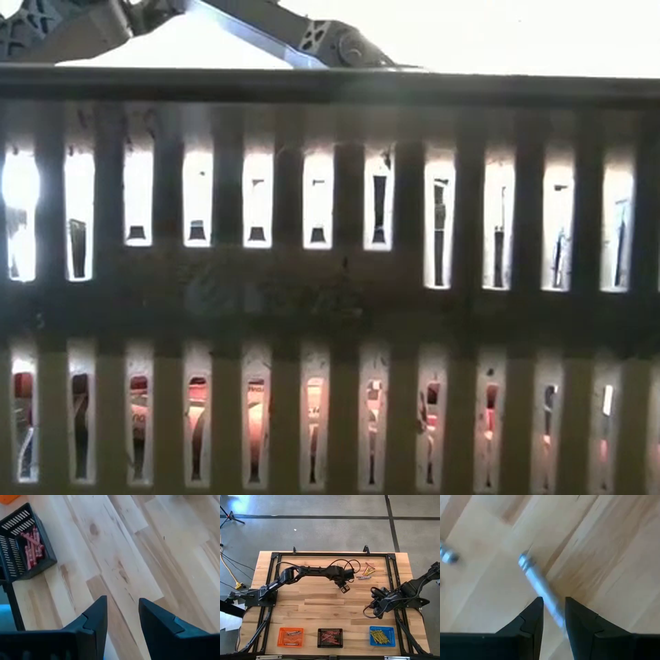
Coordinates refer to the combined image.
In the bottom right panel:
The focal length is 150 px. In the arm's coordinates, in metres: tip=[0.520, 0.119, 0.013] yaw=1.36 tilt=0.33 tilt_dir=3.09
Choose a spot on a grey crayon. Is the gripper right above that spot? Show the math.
Grey crayon: pixel (541, 588)
Spot straight below the gripper: (554, 601)
Error right in the picture ≈ -0.012 m
Error up in the picture ≈ 0.011 m
Picture right, in the arm's axes = (cos(yaw), sin(yaw)) = (cos(1.36), sin(1.36)) = (0.209, 0.978)
Picture up, in the arm's axes = (-sin(yaw), cos(yaw)) = (-0.978, 0.209)
Move = error right × picture right + error up × picture up = -0.012 × (0.209, 0.978) + 0.011 × (-0.978, 0.209) = (-0.013, -0.009) m
Goal = tip + move = (0.520, 0.119) + (-0.013, -0.009) = (0.507, 0.110) m
Distance to move = √((-0.013)² + (-0.009)²) = 0.016 m
Lined up (within 0.02 m)? 0.016 < 0.02, so yes
